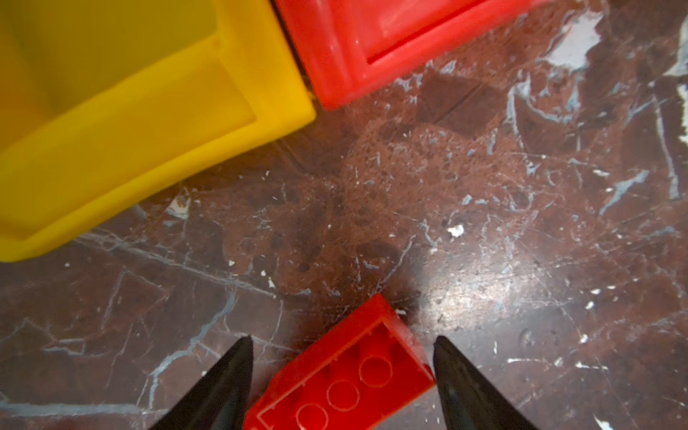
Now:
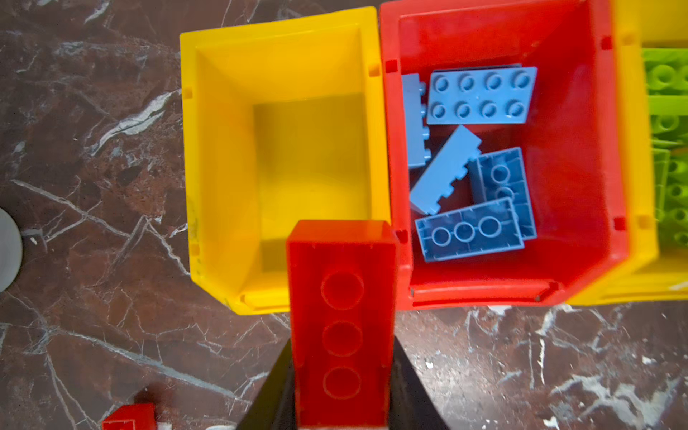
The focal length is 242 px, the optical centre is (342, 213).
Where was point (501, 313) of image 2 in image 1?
[580, 63]
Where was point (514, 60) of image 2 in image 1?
out of view
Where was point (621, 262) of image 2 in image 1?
out of view
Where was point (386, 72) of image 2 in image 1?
out of view
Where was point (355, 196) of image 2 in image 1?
out of view
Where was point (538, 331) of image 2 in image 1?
[669, 71]
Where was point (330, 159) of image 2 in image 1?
out of view
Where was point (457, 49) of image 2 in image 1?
out of view
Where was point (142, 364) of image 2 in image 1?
out of view
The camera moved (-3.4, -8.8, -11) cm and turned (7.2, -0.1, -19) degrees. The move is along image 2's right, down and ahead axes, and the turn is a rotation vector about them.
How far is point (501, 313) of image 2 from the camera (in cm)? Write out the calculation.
In image 1: (580, 63)
Lens distortion: small, but non-square pixels can throw off triangulation
Depth by eye ≈ 20.5 cm
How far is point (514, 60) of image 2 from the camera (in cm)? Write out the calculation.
In image 1: out of view, so can't triangulate
Depth by eye ≈ 17.9 cm
